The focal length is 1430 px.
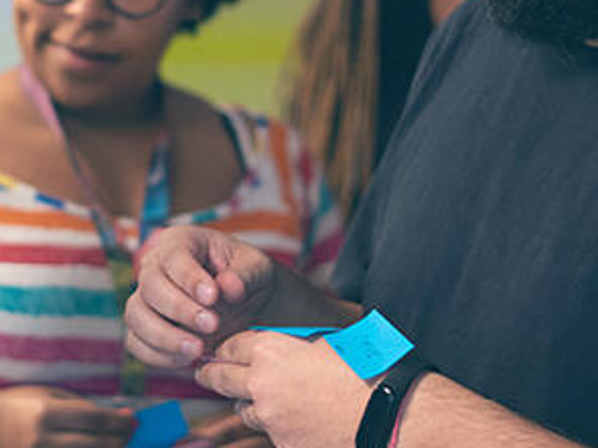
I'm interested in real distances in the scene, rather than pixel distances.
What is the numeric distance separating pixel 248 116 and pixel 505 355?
2.50 ft

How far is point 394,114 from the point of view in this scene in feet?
7.44

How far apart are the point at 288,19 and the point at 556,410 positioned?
2.50 meters

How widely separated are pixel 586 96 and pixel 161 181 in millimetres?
644

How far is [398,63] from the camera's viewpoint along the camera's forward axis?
7.54 ft

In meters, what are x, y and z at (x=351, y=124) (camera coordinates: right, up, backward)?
(0.08, 0.16, -2.27)

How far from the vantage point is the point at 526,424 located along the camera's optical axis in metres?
1.06

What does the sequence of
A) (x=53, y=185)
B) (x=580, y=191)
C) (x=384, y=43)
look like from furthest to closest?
1. (x=384, y=43)
2. (x=53, y=185)
3. (x=580, y=191)

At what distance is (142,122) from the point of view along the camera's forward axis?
5.82ft

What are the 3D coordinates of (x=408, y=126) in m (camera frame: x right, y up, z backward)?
(0.11, 0.10, -1.48)

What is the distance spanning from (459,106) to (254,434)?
1.54 ft

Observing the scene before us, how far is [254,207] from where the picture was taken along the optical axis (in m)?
1.75

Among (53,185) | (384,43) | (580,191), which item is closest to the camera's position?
(580,191)

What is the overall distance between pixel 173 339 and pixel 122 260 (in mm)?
380

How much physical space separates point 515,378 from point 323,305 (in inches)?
11.1

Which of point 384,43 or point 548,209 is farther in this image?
point 384,43

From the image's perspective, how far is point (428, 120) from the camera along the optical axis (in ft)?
4.67

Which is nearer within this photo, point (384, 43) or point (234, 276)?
point (234, 276)

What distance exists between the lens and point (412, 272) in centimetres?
132

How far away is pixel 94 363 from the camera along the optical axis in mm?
1638

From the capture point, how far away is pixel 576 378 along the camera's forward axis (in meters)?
1.12

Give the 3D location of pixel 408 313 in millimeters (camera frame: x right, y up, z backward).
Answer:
(100, -81, -1309)

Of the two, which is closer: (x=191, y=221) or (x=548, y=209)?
(x=548, y=209)
